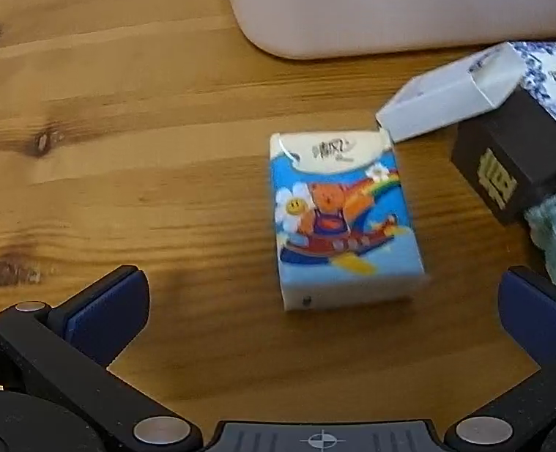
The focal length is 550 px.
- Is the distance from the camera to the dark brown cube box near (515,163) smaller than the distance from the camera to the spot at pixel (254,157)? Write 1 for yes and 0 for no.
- 1
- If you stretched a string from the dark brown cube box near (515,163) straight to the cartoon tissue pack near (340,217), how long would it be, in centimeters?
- About 6.7 centimeters apart.
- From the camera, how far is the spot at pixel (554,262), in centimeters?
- I'd say 16.9 centimeters.
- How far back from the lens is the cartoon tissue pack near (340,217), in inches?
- Estimated at 7.2 inches.
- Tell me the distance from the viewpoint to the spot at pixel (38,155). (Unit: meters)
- 0.226 meters.
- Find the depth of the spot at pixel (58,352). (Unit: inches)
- It's roughly 3.3 inches from the lens.
